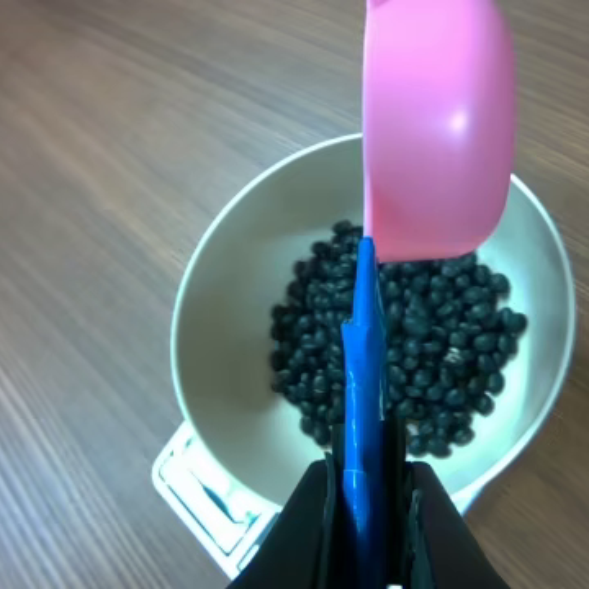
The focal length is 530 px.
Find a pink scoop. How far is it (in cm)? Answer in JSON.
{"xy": [439, 121], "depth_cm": 11.8}
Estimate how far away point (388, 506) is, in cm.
8.2
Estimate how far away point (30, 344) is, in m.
0.388
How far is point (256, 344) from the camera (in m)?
0.272
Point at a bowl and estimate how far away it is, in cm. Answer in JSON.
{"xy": [283, 211], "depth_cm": 26.7}
